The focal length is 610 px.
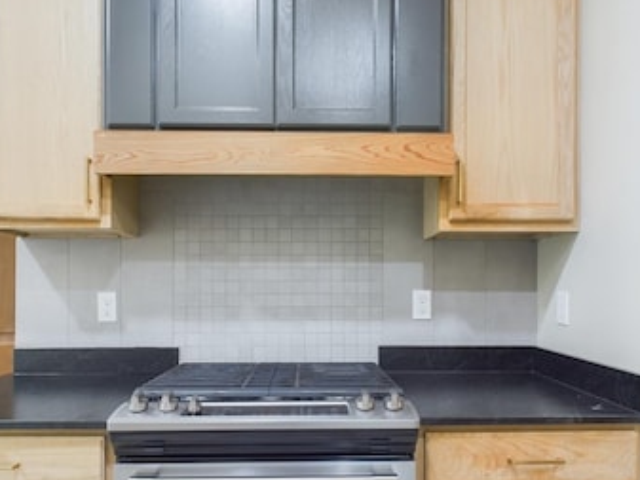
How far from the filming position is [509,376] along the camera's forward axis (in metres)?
2.16

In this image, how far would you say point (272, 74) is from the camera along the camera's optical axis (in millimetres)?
1861

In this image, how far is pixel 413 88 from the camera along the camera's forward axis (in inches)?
73.6

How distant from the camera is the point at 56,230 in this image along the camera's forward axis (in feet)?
6.36

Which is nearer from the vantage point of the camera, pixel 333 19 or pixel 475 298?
pixel 333 19

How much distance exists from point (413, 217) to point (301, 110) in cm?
64

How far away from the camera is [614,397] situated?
166cm

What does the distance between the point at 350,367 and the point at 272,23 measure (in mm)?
1149

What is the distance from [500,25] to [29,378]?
1955mm

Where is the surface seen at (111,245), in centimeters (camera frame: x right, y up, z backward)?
(-76, -2, -222)

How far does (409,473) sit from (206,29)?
1.38 metres

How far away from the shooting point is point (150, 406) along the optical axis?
158cm

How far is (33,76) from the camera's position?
1.88 metres

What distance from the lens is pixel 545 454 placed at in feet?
5.07

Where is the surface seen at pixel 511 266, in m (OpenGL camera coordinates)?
(0.71, -0.10, -2.28)

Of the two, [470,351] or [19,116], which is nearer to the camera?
[19,116]

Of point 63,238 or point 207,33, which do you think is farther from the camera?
point 63,238

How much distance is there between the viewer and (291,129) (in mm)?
1874

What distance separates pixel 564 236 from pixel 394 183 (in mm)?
614

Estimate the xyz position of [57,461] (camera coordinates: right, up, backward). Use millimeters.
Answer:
(-661, -562, -1512)

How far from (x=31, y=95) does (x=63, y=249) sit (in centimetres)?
58
